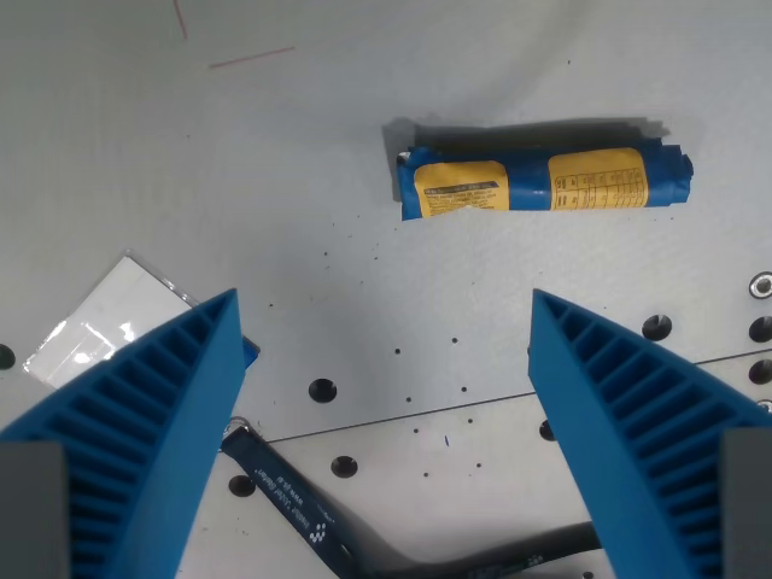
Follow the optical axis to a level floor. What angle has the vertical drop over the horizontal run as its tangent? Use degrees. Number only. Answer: 66
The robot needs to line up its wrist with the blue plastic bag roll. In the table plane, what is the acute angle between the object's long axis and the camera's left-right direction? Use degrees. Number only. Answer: 5
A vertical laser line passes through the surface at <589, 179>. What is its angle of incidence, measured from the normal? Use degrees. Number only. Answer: 25
